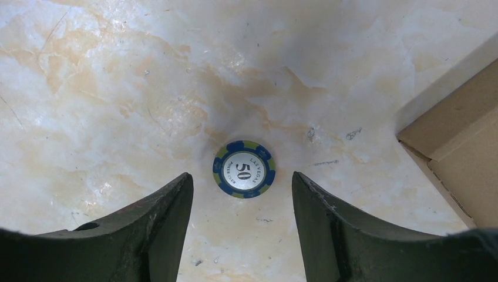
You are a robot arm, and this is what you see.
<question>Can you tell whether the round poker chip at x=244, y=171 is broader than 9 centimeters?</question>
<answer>no</answer>
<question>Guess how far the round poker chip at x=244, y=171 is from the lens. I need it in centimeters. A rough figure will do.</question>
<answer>Estimated at 16 centimeters.</answer>
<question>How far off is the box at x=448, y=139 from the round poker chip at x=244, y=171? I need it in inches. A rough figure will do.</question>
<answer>They're about 4 inches apart.</answer>
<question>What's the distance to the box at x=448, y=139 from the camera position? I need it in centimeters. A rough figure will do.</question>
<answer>I'd estimate 12 centimeters.</answer>
